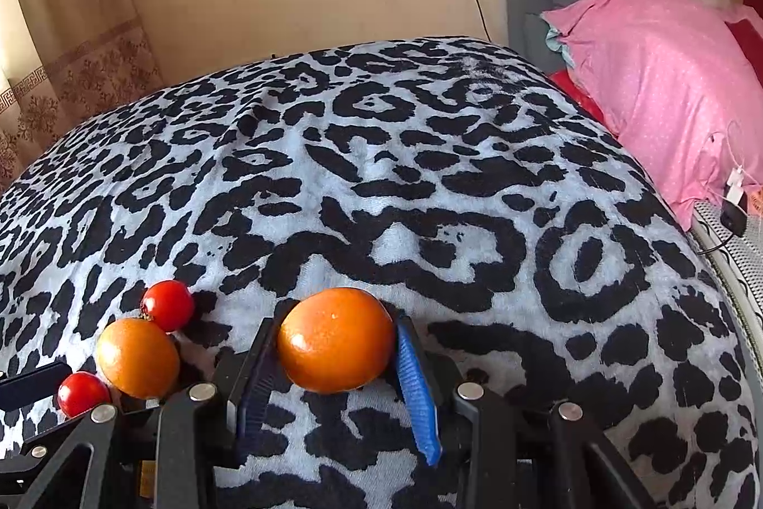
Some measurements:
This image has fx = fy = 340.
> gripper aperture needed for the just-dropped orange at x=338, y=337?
Probably around 1.5 inches.
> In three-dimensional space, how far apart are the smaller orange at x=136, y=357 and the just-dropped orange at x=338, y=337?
Estimated: 3.4 inches.
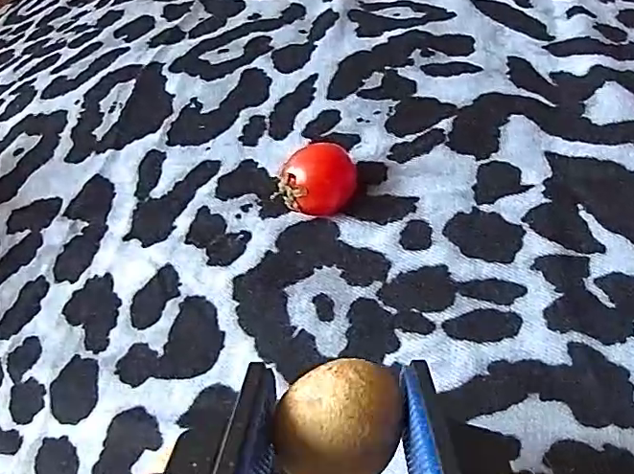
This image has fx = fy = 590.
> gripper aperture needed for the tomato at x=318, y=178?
Probably around 1.1 inches.
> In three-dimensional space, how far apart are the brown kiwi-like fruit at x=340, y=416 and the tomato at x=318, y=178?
Estimated: 4.5 inches.
